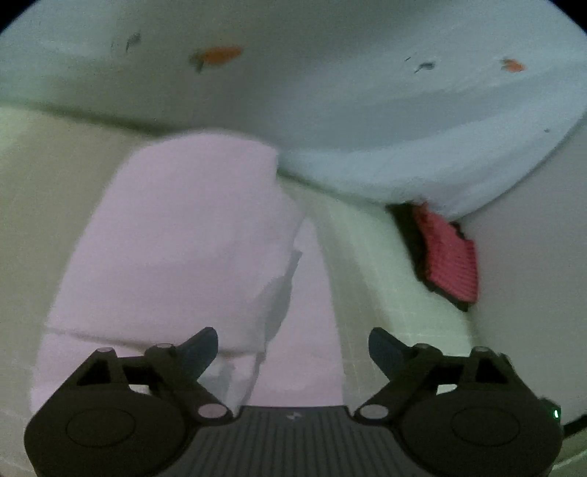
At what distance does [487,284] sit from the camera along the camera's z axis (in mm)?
622

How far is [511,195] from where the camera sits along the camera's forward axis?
22.43 inches

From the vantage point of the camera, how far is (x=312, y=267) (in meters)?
0.37

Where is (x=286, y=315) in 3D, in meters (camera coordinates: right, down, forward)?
(-0.006, 0.057, 0.301)

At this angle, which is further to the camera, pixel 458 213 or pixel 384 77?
pixel 458 213

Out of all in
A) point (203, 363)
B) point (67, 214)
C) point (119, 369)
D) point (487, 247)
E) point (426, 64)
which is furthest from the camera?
point (487, 247)

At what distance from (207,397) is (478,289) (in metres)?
0.80

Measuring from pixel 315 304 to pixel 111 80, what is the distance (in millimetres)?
441

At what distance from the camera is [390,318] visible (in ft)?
1.34

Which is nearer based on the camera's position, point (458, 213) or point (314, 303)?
point (314, 303)

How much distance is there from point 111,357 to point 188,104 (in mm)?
384

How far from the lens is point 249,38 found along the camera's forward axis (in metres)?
0.25

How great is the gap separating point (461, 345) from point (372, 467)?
23.11 inches

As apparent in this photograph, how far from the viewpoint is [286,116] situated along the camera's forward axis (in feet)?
1.26

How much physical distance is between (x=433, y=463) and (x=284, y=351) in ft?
0.82

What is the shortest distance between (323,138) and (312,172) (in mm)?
83

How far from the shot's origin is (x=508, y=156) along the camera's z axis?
18.92 inches

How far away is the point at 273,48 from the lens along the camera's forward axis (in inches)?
10.55

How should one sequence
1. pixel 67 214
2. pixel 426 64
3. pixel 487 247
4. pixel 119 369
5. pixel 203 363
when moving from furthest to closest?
pixel 487 247 → pixel 426 64 → pixel 67 214 → pixel 203 363 → pixel 119 369

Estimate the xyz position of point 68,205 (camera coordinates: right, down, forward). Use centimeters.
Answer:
(-26.4, -7.0, 23.3)

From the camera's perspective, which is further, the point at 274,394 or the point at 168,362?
the point at 274,394

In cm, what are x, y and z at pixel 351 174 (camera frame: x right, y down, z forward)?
(12.1, -18.4, 52.3)

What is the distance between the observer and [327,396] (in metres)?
0.27
